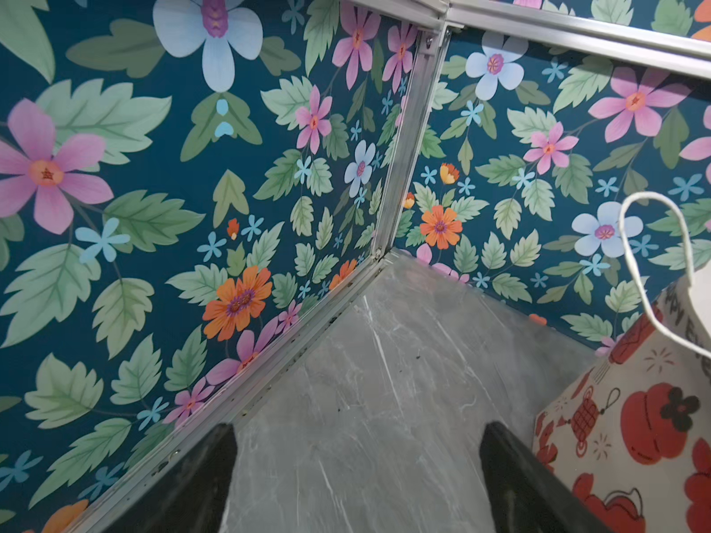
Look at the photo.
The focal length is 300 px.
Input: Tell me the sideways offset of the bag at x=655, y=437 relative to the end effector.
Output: Roughly 19.9 centimeters to the right for the bag at x=655, y=437.
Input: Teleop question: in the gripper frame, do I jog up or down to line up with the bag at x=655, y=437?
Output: For pointing at the bag at x=655, y=437, the required vertical shift in the tool frame is down.
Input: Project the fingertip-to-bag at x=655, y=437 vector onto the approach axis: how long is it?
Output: 6.7 centimeters or so.
